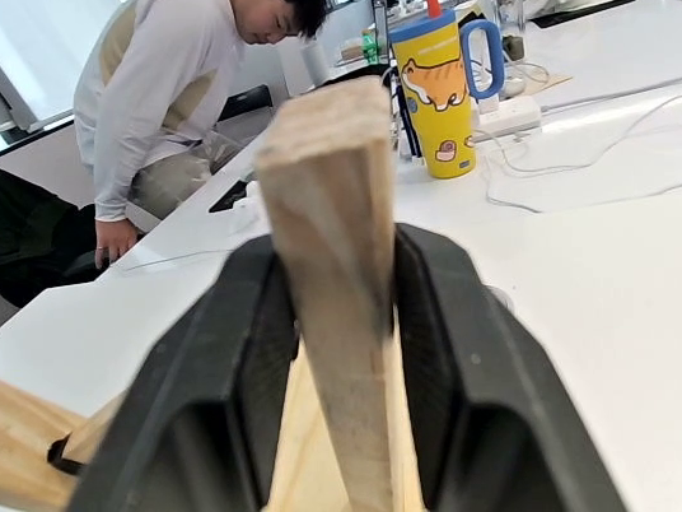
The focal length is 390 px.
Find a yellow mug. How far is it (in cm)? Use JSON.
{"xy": [434, 59], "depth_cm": 42.3}
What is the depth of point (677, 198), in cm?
33.0
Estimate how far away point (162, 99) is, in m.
0.899
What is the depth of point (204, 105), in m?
0.972
